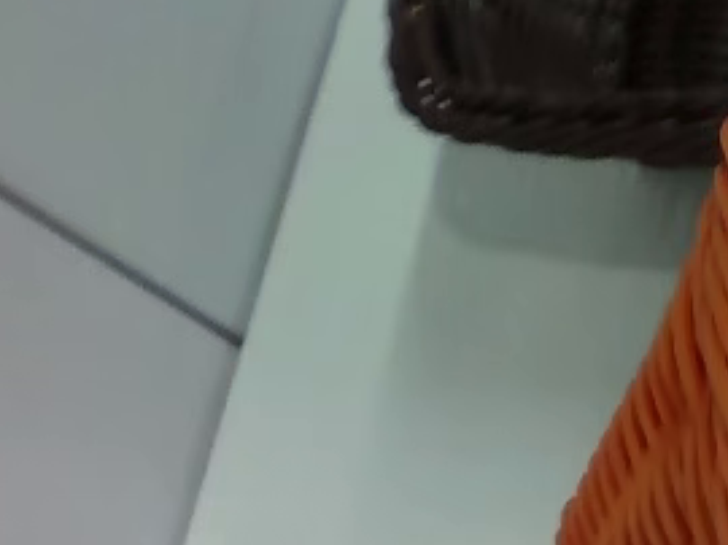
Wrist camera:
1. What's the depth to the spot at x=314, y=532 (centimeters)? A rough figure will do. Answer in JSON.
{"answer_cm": 52}
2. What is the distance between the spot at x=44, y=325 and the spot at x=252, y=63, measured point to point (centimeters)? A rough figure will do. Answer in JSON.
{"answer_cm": 13}
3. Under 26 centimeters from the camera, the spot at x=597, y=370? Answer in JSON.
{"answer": false}
